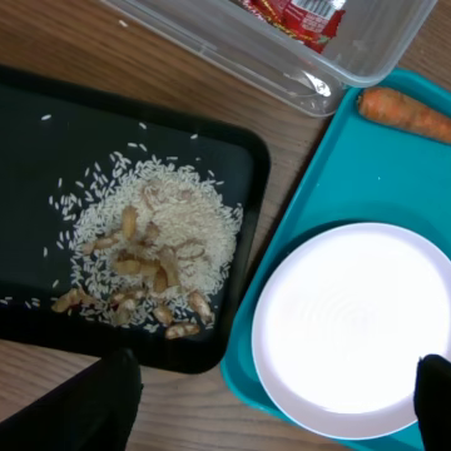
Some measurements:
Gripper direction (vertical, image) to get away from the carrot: down.
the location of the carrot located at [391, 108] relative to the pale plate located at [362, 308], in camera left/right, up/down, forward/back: 0.014 metres right, 0.160 metres up and 0.039 metres back
